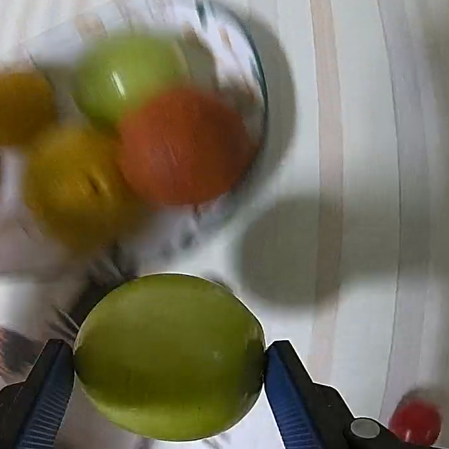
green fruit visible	yes
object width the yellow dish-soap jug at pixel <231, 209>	not in the image
